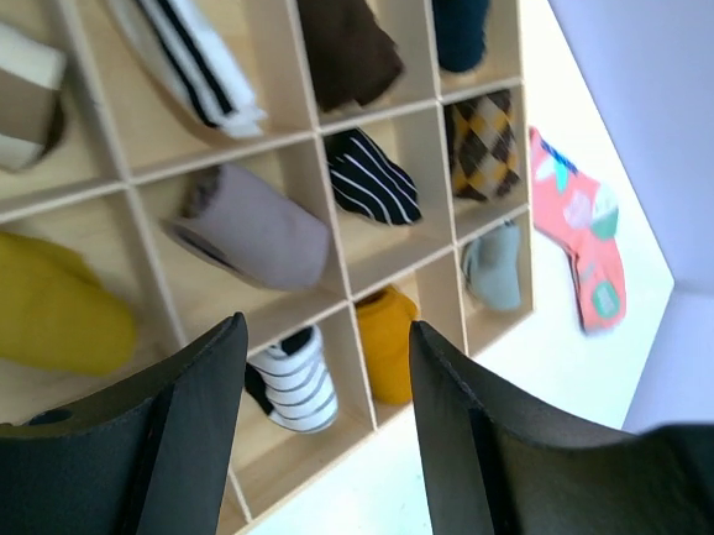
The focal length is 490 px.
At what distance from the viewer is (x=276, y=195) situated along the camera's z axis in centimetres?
27.3

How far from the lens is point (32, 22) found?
219mm

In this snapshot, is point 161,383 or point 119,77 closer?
point 161,383

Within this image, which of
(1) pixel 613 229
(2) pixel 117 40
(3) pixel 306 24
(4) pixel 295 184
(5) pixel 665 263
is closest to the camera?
(2) pixel 117 40

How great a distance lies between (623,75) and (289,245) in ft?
1.541

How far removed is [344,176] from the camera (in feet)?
1.016

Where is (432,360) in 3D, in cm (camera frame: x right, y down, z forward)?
(1.7, 2.1, 10.9)

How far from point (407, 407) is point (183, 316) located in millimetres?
185

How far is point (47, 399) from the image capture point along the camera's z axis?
251mm

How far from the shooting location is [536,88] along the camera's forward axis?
502mm

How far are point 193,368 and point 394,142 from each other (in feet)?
1.025

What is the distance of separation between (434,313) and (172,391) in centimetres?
35.1

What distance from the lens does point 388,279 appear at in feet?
1.110

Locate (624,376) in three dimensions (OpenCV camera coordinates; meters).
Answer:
(0.453, 0.184, 0.820)

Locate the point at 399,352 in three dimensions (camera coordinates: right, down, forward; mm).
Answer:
(31, 63, 356)

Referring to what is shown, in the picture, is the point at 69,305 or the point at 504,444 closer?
the point at 504,444

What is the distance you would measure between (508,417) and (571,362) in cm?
66.5

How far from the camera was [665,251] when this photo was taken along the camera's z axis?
0.839 metres

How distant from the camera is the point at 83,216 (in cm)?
24.8

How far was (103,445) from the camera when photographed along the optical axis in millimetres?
62

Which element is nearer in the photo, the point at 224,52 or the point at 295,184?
the point at 224,52

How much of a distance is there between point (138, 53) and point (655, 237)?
829mm

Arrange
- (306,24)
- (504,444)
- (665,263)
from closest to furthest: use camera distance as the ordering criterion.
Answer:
(504,444), (306,24), (665,263)
